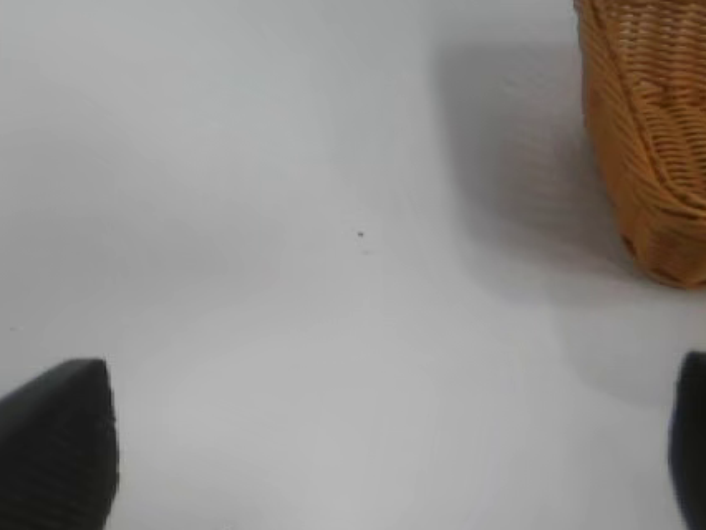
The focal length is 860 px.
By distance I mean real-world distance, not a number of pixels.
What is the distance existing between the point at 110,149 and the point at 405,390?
0.221 m

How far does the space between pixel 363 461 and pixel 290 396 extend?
4.6 cm

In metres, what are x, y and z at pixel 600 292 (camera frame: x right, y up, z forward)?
(0.130, -0.014, 0.442)

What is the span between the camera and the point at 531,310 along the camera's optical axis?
433mm

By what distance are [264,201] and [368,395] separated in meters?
0.131

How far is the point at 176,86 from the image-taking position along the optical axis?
52.4 cm

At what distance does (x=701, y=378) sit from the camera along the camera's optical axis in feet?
0.366

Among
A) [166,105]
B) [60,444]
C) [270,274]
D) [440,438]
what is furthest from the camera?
[166,105]

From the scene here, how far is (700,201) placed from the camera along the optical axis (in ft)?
1.203

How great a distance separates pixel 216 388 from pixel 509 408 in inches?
5.36

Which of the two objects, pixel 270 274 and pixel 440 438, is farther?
pixel 270 274

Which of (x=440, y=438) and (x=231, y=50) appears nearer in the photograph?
(x=440, y=438)

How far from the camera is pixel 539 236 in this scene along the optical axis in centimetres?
46.4

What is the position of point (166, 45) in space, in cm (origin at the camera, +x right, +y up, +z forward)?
(-11.7, 13.9, 54.7)

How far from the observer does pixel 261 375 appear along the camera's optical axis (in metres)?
0.406

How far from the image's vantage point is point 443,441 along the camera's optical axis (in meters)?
0.388

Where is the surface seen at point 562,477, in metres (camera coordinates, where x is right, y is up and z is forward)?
(0.093, -0.094, 0.378)

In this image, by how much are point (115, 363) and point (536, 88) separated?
0.306 metres

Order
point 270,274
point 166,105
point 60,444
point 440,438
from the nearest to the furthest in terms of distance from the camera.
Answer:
point 60,444, point 440,438, point 270,274, point 166,105

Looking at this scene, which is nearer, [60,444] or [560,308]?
[60,444]

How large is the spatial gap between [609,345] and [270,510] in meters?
0.182

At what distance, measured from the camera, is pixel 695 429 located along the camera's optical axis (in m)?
0.114

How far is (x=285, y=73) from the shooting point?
0.536 metres
